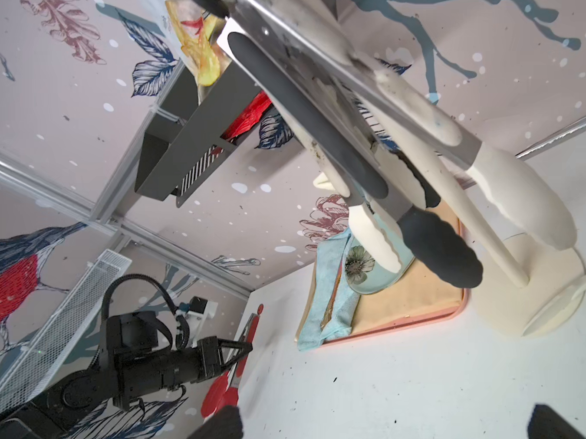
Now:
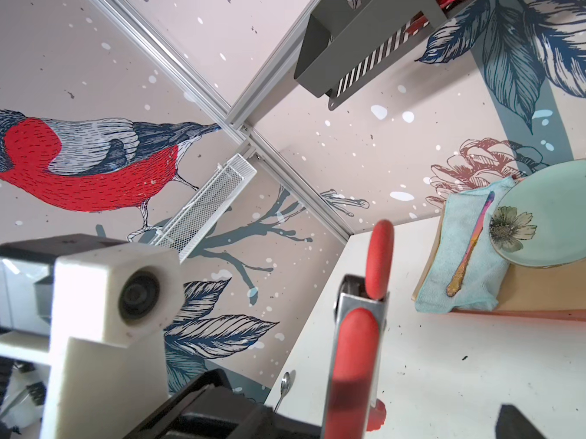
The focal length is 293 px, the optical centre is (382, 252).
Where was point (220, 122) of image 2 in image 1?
[85, 219]
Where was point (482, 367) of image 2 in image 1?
[345, 383]
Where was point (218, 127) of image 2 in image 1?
[84, 225]
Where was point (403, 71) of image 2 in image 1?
[249, 156]
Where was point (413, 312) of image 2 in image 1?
[298, 353]
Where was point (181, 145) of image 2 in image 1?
[40, 253]
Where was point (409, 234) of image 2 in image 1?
[296, 281]
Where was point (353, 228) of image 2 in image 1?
[253, 284]
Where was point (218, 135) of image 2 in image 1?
[84, 233]
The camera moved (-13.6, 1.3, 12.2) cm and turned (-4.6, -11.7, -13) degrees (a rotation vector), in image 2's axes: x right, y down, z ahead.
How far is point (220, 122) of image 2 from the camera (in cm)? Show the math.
Match in image 1: (85, 219)
Lens distortion: small, but non-square pixels can throw off triangulation
Estimated depth ≈ 71.3 cm
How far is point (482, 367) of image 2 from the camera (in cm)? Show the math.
Match in image 1: (345, 383)
Lens distortion: small, but non-square pixels can throw off triangulation
Estimated depth ≈ 40.0 cm
